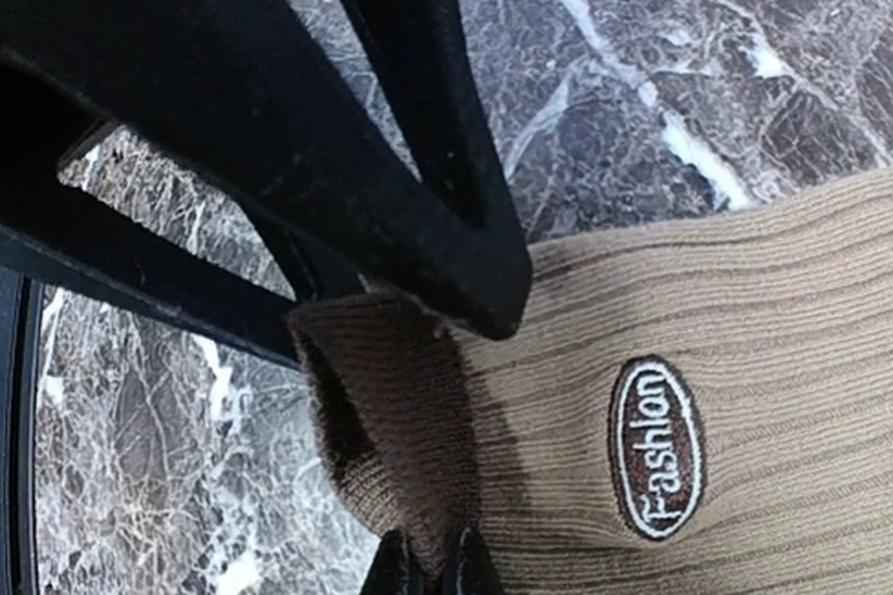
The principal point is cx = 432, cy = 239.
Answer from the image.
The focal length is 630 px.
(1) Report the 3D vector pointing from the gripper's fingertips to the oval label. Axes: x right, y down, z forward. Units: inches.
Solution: 1.3, -0.8, -0.3
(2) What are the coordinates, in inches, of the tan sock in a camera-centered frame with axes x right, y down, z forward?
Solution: 1.8, 1.2, 3.2
